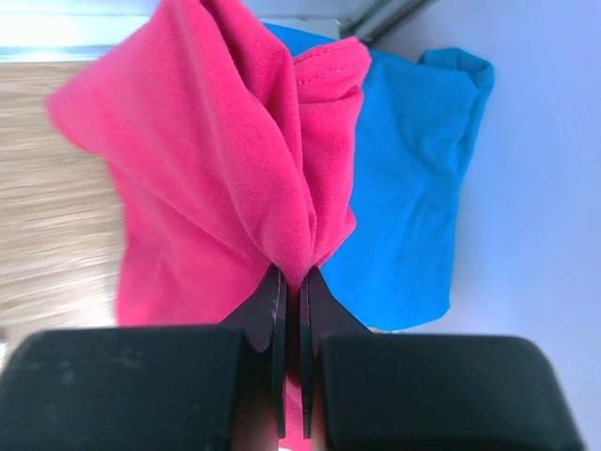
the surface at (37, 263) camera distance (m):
0.251
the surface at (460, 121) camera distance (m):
0.272
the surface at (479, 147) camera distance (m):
0.279
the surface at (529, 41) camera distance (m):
0.230
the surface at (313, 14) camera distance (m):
0.322
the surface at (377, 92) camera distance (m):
0.265
